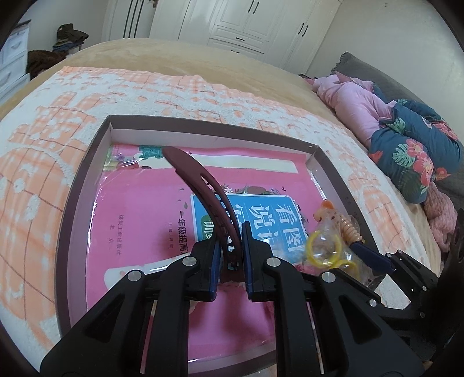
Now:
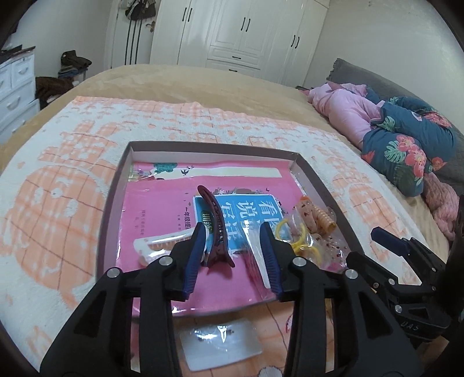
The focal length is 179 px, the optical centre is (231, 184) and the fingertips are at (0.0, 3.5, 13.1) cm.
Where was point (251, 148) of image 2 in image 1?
[263, 133]
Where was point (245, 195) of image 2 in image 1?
[258, 195]
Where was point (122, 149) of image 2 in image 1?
[99, 125]
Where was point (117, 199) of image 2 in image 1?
[86, 196]
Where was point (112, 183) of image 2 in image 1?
[79, 171]
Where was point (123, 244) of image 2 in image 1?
[92, 268]
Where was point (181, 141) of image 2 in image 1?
[177, 118]
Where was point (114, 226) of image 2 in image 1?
[81, 238]
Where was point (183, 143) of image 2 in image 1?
[179, 120]
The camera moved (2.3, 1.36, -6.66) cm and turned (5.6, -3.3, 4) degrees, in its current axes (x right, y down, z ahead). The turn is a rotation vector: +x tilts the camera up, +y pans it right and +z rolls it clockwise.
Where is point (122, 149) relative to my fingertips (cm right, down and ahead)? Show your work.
Match in image 1: (99, 125)
Lens distortion: too large to triangulate
Depth by eye: about 26.9 cm
Right of the camera: about -19.2 cm
Down from the camera: about -6.2 cm
From the fingertips = (right, down, depth) - fingertips = (-19.2, -6.2, 26.9) - (0.0, 3.5, 13.1) = (-19.2, -9.7, 13.8) cm
Between the fingers? no
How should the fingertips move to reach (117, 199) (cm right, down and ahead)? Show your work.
Match in image 1: (86, 196)
Lens distortion: too large to triangulate
Depth by eye: about 18.0 cm
Right of the camera: about -13.4 cm
Down from the camera: about 1.7 cm
From the fingertips = (right, down, depth) - fingertips = (-13.4, 1.7, 18.0) - (0.0, 3.5, 13.1) = (-13.4, -1.8, 4.9) cm
Between the fingers? no
